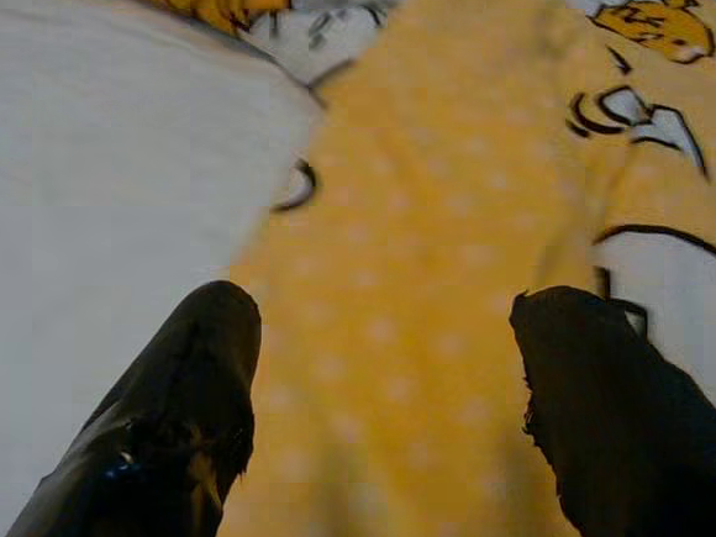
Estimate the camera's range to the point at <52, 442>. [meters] about 0.215 m
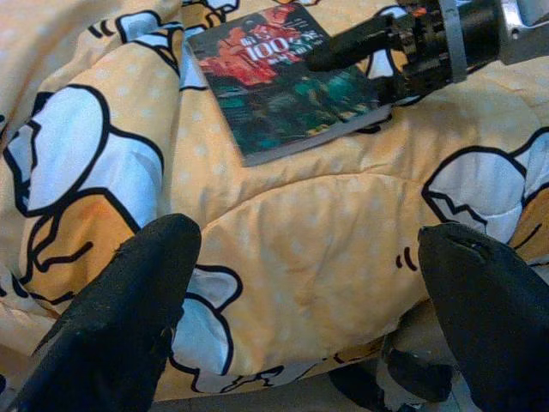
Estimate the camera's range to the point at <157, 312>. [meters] about 0.073 m
